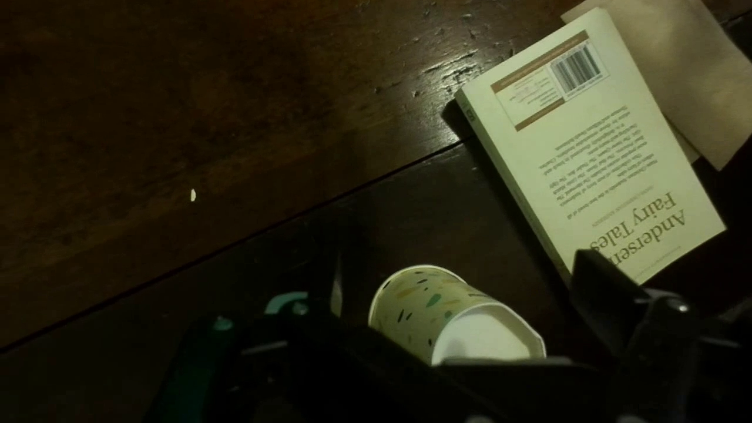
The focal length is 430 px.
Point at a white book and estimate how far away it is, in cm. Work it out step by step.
Position in the image: (560, 107)
Edges: (527, 49), (657, 272)
Size in pixels = sqrt((657 - 527)^2 + (272 - 49)^2) = 258 px
Actual size ≈ 19.3 cm
Depth = focal length * actual size / size in pixels = 430 * 19.3 / 258 = 32.2 cm
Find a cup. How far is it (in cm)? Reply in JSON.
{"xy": [432, 313], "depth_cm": 22.8}
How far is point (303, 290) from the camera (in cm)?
30.5
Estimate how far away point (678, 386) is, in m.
0.079
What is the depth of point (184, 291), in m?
0.292
